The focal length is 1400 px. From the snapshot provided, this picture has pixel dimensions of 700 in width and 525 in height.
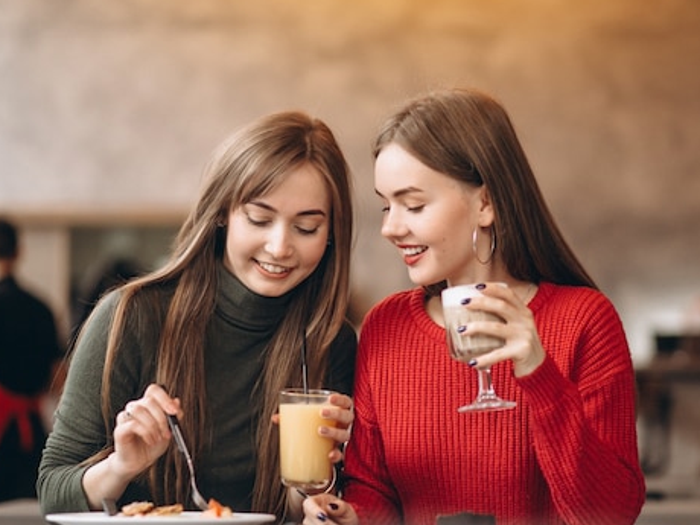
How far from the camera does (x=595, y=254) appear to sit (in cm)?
886

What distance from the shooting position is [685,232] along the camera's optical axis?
349 inches

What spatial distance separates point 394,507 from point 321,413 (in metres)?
0.37

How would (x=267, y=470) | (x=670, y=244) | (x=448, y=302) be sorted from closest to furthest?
1. (x=448, y=302)
2. (x=267, y=470)
3. (x=670, y=244)

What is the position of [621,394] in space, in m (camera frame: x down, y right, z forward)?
(0.22, 0.45, 2.29)

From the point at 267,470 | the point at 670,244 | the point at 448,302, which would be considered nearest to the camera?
the point at 448,302

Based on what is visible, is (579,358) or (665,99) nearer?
(579,358)

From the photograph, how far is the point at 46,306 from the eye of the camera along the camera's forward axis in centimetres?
595

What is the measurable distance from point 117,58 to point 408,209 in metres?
6.93

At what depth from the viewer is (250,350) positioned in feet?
8.52

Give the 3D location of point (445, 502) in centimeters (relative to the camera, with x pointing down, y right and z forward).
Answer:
(41, 16, 240)

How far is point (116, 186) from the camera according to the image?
353 inches

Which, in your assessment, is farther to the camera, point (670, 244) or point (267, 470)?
point (670, 244)

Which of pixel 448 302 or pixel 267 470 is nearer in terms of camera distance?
pixel 448 302

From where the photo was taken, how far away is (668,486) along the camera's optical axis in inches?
186

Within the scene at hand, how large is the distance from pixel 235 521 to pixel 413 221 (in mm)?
691

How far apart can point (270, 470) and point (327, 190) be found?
508 millimetres

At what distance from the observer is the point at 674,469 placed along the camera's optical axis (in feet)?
27.0

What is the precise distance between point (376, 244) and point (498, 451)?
6.46m

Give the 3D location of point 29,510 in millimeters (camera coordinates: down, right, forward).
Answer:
(568, -734, 3223)

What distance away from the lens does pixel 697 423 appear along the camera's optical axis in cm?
820

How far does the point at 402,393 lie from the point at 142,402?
58 centimetres

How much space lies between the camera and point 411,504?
7.99 ft
